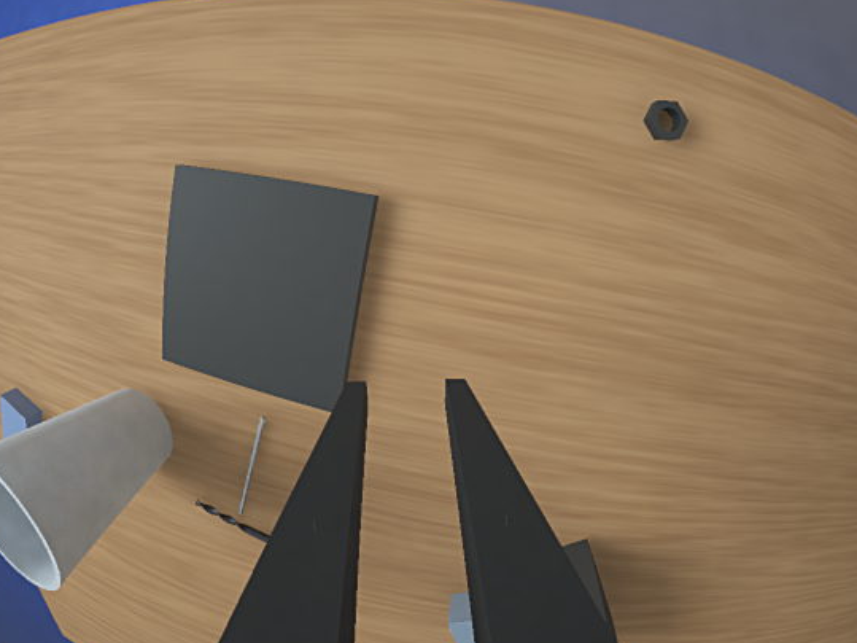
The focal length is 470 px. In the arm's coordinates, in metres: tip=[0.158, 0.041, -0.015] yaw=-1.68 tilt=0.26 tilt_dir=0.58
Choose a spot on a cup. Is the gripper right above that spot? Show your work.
Cup: pixel (65, 481)
Spot straight below the gripper: (434, 319)
Offset right in the image: about -0.151 m
Offset up in the image: about -0.056 m
Image right, in the arm's axes = (cos(yaw), sin(yaw)) = (cos(-1.68), sin(-1.68)) = (-0.109, -0.994)
Image up, in the arm's axes = (-sin(yaw), cos(yaw)) = (0.994, -0.109)
Move = offset right * image right + offset up * image up = -0.151 * (-0.109, -0.994) + (-0.056) * (0.994, -0.109) = (-0.039, 0.156) m
Target = tip + move = (0.158, 0.041) + (-0.039, 0.156) = (0.119, 0.197) m
Length of the move = sqrt((-0.039)^2 + 0.156^2) = 0.161 m
Lined up (within 0.02 m)? 0.161 >= 0.02, so no
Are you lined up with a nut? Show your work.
Nut: pixel (674, 115)
Spot straight below the gripper: (434, 319)
Offset right in the image: about 0.104 m
Offset up in the image: about 0.090 m
Image right, in the arm's axes = (cos(yaw), sin(yaw)) = (cos(-1.68), sin(-1.68)) = (-0.109, -0.994)
Image up, in the arm's axes = (-sin(yaw), cos(yaw)) = (0.994, -0.109)
Move = offset right * image right + offset up * image up = 0.104 * (-0.109, -0.994) + 0.090 * (0.994, -0.109) = (0.078, -0.113) m
Target = tip + move = (0.158, 0.041) + (0.078, -0.113) = (0.236, -0.072) m
Length of the move = sqrt(0.078^2 + (-0.113)^2) = 0.137 m
Lined up (within 0.02 m)? 0.137 >= 0.02, so no
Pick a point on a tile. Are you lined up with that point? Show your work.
Tile: pixel (264, 280)
Spot straight below the gripper: (434, 319)
Offset right in the image: about -0.075 m
Offset up in the image: about 0.018 m
Image right, in the arm's axes = (cos(yaw), sin(yaw)) = (cos(-1.68), sin(-1.68)) = (-0.109, -0.994)
Image up, in the arm's axes = (-sin(yaw), cos(yaw)) = (0.994, -0.109)
Move = offset right * image right + offset up * image up = -0.075 * (-0.109, -0.994) + 0.018 * (0.994, -0.109) = (0.026, 0.073) m
Target = tip + move = (0.158, 0.041) + (0.026, 0.073) = (0.184, 0.114) m
Length of the move = sqrt(0.026^2 + 0.073^2) = 0.077 m
Lined up (within 0.02 m)? 0.077 >= 0.02, so no
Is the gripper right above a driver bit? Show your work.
Driver bit: pixel (252, 463)
Spot straight below the gripper: (434, 319)
Offset right in the image: about -0.098 m
Offset up in the image: about -0.084 m
Image right, in the arm's axes = (cos(yaw), sin(yaw)) = (cos(-1.68), sin(-1.68)) = (-0.109, -0.994)
Image up, in the arm's axes = (-sin(yaw), cos(yaw)) = (0.994, -0.109)
Move = offset right * image right + offset up * image up = -0.098 * (-0.109, -0.994) + (-0.084) * (0.994, -0.109) = (-0.073, 0.107) m
Target = tip + move = (0.158, 0.041) + (-0.073, 0.107) = (0.085, 0.148) m
Length of the move = sqrt((-0.073)^2 + 0.107^2) = 0.130 m
Lined up (within 0.02 m)? 0.130 >= 0.02, so no
